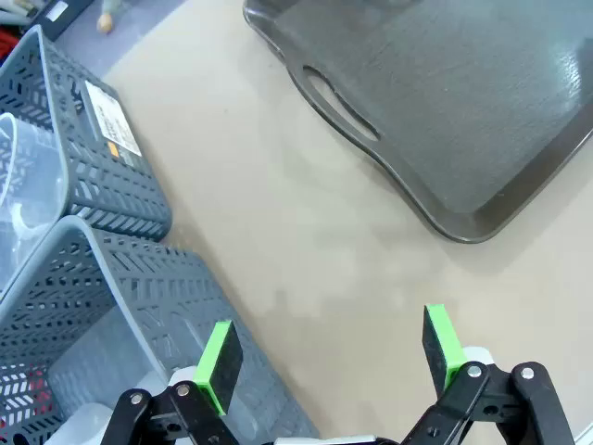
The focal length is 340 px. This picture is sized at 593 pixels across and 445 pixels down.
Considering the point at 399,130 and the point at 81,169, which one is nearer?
the point at 81,169

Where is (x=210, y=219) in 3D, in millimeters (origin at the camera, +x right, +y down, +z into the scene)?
(-74, -7, 273)

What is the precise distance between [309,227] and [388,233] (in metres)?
0.06

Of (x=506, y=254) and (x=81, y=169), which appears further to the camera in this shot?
(x=506, y=254)

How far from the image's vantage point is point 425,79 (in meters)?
0.24

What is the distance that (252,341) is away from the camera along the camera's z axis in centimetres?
24.7

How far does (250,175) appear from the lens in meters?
0.27

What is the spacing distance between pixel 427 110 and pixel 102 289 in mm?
297

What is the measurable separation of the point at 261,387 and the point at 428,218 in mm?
156

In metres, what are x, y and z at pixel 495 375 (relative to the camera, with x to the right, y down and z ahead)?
(0.061, 0.046, 0.086)

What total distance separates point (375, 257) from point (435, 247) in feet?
0.14

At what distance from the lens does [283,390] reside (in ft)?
0.77

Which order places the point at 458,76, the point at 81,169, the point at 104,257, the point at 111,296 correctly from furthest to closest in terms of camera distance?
the point at 111,296 → the point at 458,76 → the point at 81,169 → the point at 104,257

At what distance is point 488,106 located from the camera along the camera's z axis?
22.4 cm

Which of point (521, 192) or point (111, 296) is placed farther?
point (111, 296)

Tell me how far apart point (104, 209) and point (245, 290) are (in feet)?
0.41

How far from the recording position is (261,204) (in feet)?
0.86

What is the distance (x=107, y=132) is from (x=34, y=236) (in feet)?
0.35

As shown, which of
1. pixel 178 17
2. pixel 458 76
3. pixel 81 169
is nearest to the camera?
pixel 81 169

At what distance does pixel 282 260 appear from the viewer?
256 mm

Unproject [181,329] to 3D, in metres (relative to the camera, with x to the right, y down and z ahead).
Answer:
(-0.065, 0.055, 0.170)

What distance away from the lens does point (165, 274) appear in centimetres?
19.5

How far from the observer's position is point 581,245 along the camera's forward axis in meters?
0.20
